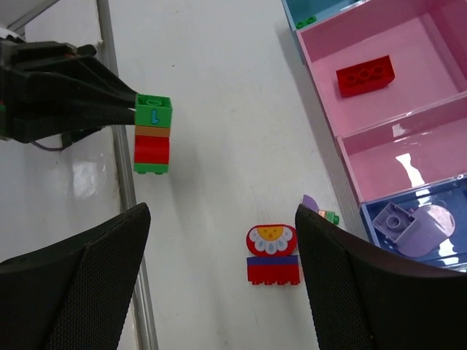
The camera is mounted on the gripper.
Operator: For a grab at the centre of this view, which way would the grab be too far relative to the wide pink bin at [422, 33], right or left?
Robot: Left
Operator: Would someone who claims the red lego at [367, 76] lies right of the image centre be mistaken?
Robot: No
